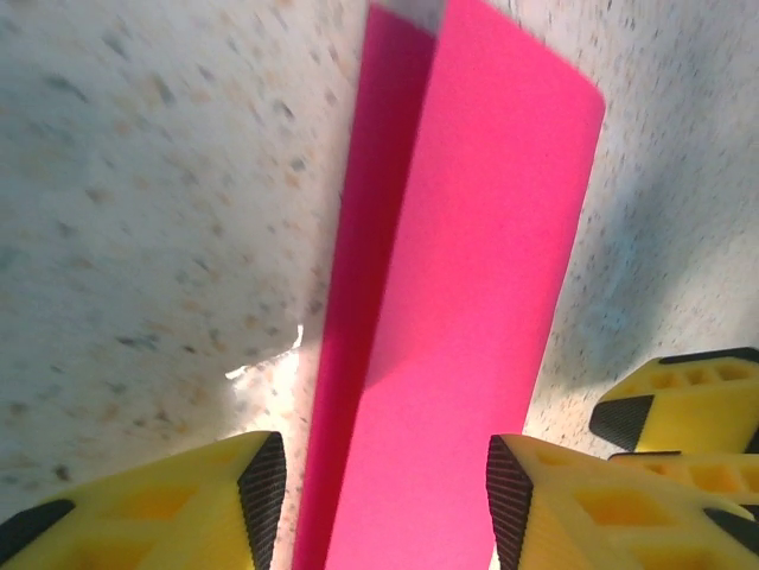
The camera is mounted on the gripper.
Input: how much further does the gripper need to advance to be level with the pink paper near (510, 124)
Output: 70 millimeters forward.
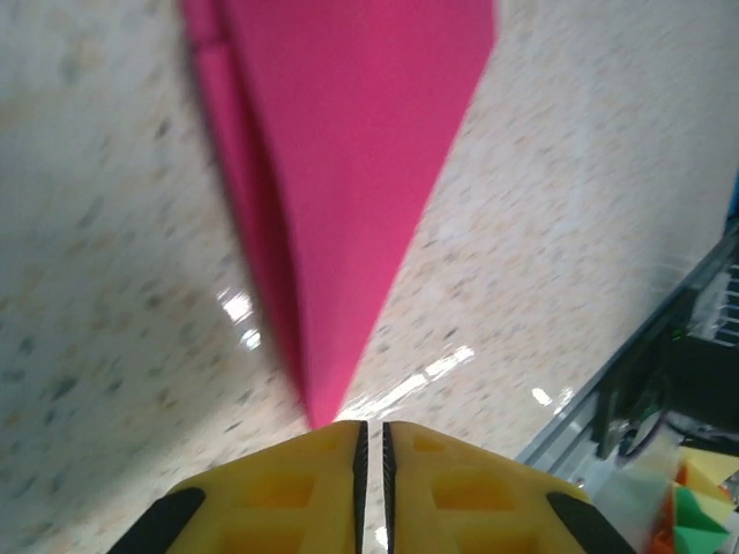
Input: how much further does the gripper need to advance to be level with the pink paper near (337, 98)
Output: 40 millimeters forward.
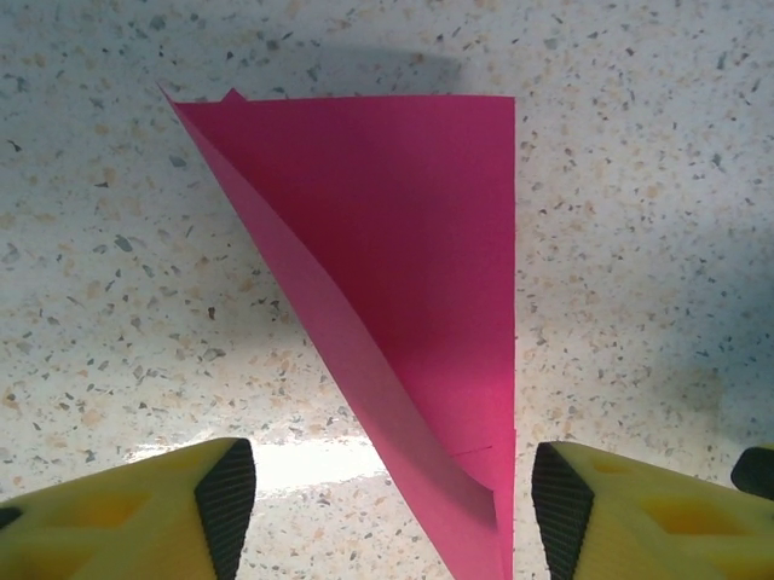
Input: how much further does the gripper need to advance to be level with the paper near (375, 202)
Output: 59 millimeters forward.
